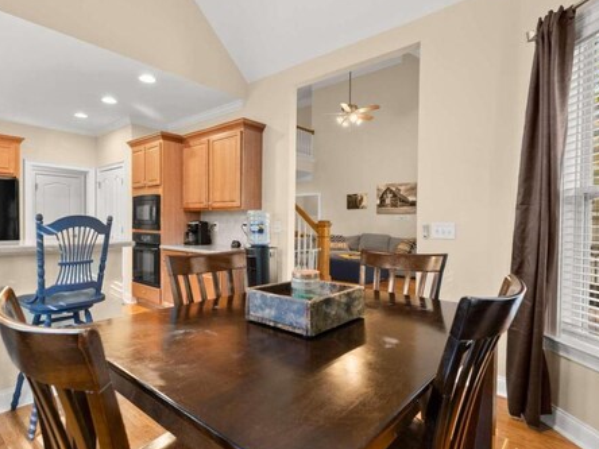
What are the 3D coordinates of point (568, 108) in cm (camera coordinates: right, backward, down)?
(157, -226, -68)

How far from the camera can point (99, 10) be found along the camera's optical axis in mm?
2938

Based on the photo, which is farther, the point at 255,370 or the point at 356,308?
the point at 356,308

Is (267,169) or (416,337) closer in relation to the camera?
(416,337)

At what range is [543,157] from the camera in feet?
7.15

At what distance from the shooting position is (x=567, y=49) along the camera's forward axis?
216 centimetres

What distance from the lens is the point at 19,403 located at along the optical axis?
6.76 ft

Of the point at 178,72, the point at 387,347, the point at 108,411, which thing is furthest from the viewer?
the point at 178,72

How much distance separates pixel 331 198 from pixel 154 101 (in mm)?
5347

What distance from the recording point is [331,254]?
700 centimetres

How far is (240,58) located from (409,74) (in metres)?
4.82

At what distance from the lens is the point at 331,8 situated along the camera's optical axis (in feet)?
10.6

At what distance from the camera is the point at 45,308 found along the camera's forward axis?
1.81 meters

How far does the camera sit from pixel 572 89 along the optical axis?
2283 mm

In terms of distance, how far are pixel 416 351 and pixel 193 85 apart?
3.64m

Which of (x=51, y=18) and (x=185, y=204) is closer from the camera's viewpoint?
(x=51, y=18)

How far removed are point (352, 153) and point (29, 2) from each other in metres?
6.85

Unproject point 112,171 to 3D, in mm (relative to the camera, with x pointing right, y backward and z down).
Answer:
(-2922, -5355, -816)

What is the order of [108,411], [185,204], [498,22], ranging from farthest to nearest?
[185,204] > [498,22] > [108,411]

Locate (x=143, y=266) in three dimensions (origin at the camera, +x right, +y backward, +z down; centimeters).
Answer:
(-215, -474, 58)

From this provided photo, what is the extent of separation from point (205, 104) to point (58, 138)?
8.55 feet

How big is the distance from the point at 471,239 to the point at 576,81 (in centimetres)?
112

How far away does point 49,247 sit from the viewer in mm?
2089
